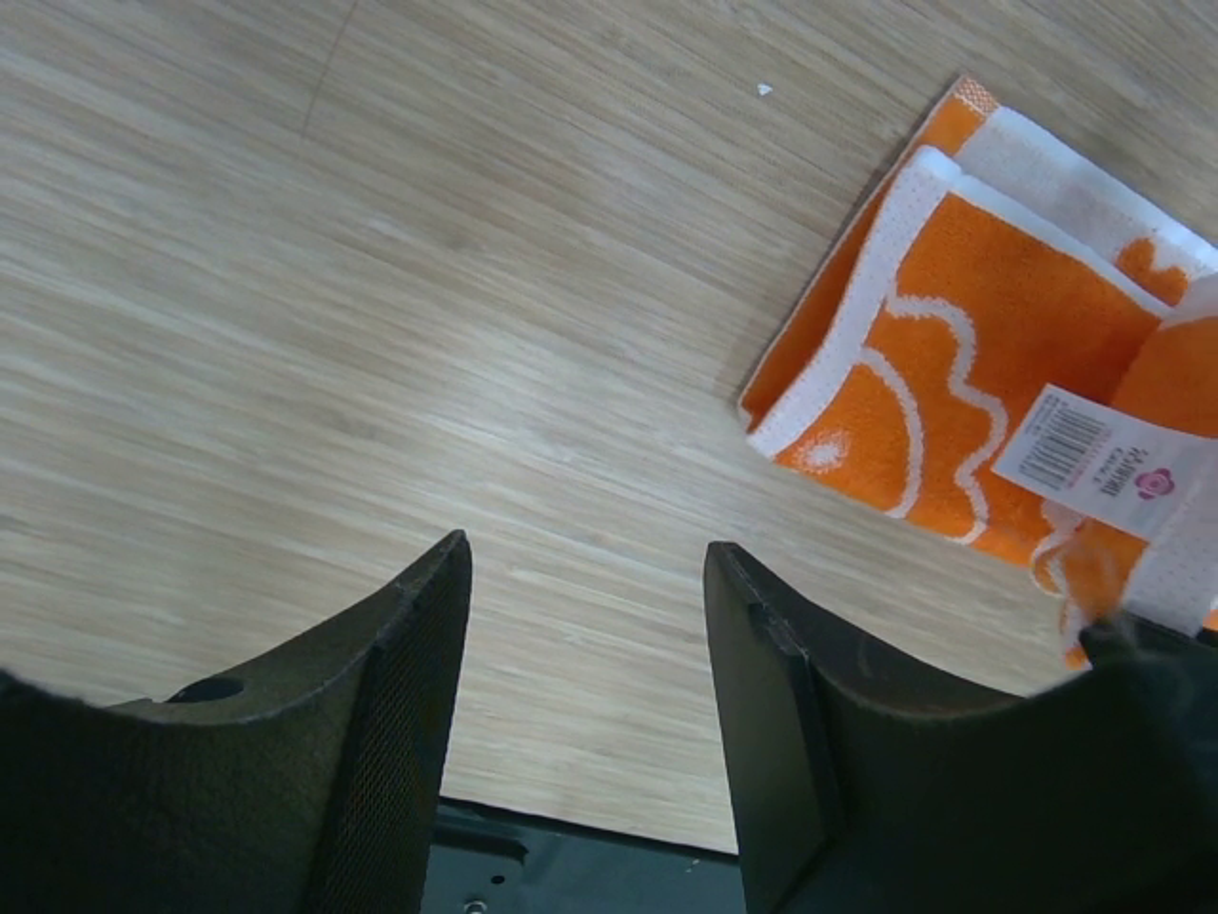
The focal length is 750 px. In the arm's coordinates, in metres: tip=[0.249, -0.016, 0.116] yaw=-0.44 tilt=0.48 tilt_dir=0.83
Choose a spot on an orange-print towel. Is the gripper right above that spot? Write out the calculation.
Orange-print towel: pixel (975, 305)
Where the gripper would land: (548, 385)
Offset right in the image ≈ 0.141 m
Offset up in the image ≈ 0.024 m
Image right, in the arm's axes = (cos(yaw), sin(yaw)) = (cos(-0.44), sin(-0.44)) = (0.905, -0.426)
Image up, in the arm's axes = (-sin(yaw), cos(yaw)) = (0.426, 0.905)
Move = offset right × image right + offset up × image up = 0.141 × (0.905, -0.426) + 0.024 × (0.426, 0.905) = (0.138, -0.038) m
New position = tip + move = (0.249, -0.016) + (0.138, -0.038) = (0.387, -0.054) m
Length of the move = √(0.138² + (-0.038)²) = 0.143 m
Lined up (within 0.02 m)? 0.143 ≥ 0.02, so no
